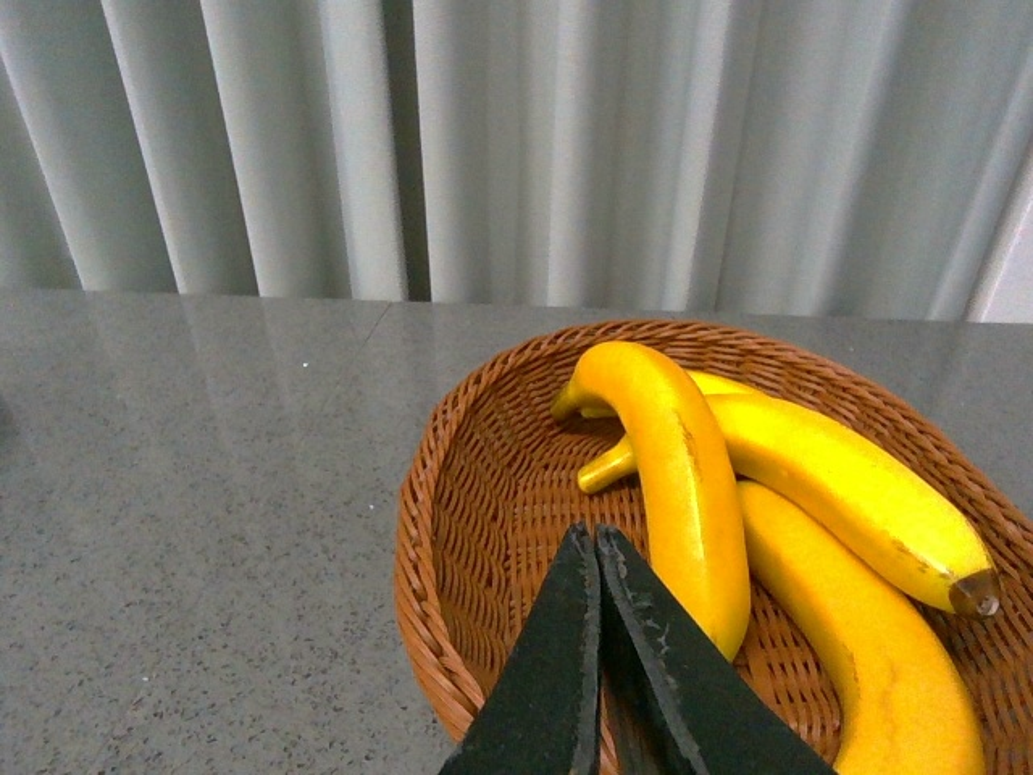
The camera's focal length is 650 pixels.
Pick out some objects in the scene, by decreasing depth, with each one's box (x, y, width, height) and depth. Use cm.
brown wicker basket: [394, 320, 639, 455]; 33.3 cm
yellow banana: [552, 342, 199, 317]; 27.2 cm
yellow banana: [578, 394, 423, 223]; 23.3 cm
yellow banana: [739, 481, 247, 294]; 20.2 cm

